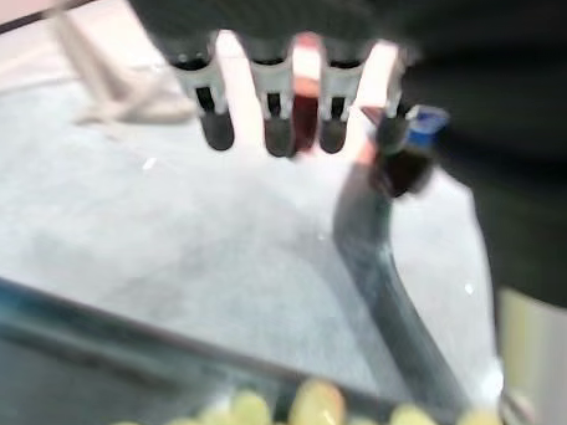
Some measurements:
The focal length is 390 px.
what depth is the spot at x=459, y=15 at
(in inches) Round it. about 2 inches
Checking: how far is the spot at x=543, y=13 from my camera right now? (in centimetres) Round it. about 4 centimetres
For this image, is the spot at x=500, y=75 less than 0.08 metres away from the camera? yes
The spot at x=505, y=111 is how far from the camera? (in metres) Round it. about 0.05 metres
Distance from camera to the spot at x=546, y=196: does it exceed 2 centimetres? yes
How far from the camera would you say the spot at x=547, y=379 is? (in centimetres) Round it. about 6 centimetres
